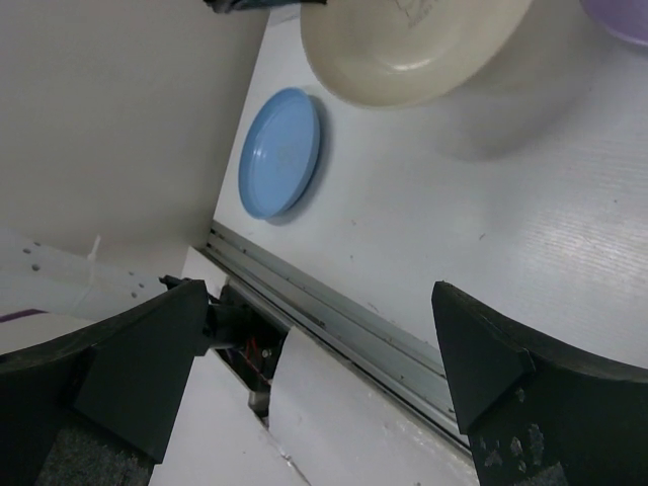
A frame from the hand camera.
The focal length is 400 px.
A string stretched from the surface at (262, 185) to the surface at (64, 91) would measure 0.353 metres.
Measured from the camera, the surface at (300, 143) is 0.569 metres away.
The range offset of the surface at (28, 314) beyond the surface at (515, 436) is 0.591 metres.
